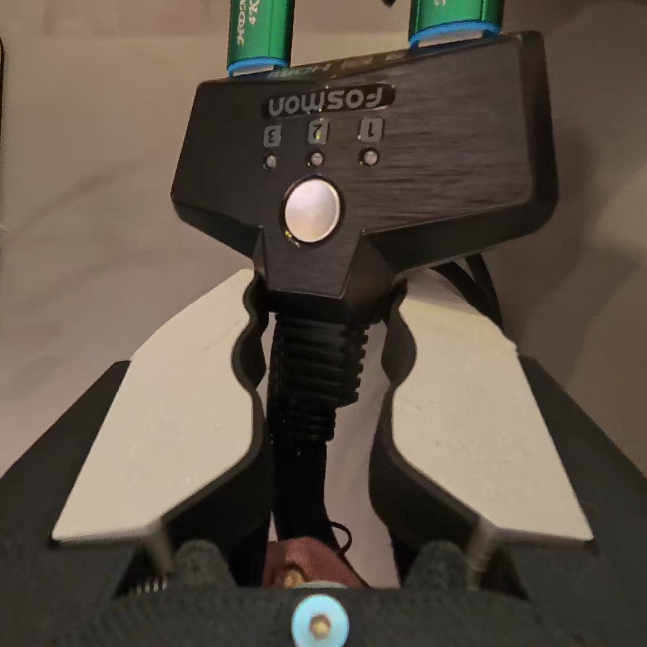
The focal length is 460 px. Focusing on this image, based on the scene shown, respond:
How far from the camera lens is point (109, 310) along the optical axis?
0.859ft

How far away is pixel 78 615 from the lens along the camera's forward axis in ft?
0.179

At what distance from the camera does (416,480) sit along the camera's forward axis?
6.9 cm

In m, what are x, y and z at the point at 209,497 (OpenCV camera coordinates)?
(-0.016, 0.025, 0.067)

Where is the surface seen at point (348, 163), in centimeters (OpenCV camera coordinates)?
(0.5, -3.6, 10.1)

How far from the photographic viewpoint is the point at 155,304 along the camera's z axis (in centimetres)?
25.8

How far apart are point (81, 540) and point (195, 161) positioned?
0.095m

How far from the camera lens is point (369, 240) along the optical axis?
102 mm

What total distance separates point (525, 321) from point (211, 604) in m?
0.210

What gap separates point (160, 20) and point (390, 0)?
8.16 inches

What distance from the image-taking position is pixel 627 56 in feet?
0.732

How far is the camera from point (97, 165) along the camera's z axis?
26.7 cm

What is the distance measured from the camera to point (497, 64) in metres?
0.088

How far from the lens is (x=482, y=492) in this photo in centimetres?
6.8

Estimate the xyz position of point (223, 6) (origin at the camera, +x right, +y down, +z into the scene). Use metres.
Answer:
(-0.058, -0.184, 0.259)
